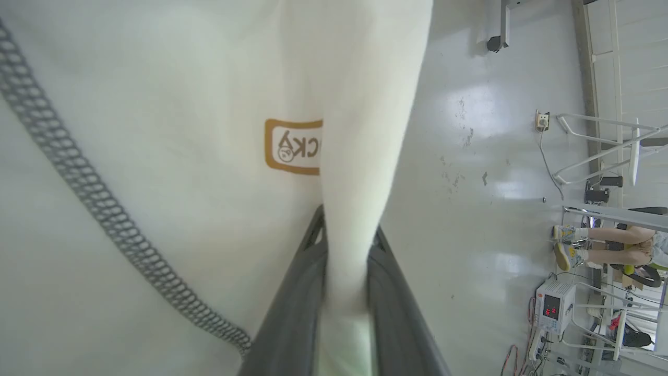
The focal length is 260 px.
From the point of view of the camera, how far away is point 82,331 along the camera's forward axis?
8.9 centimetres

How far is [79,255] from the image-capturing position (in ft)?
0.287

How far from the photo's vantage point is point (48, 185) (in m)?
0.083

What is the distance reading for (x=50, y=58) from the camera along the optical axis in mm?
80

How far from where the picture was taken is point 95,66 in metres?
0.088

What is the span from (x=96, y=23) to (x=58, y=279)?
0.089 m

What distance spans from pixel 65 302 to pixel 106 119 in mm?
67

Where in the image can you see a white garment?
[156, 104]

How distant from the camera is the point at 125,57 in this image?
91 millimetres

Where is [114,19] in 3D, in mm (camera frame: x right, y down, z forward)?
(-78, -60, 87)

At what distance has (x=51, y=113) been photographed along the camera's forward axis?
0.262 feet

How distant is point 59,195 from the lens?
8.3cm

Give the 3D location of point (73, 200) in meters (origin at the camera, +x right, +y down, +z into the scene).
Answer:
(-0.089, 0.005, 0.085)

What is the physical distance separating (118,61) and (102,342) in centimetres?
10.5
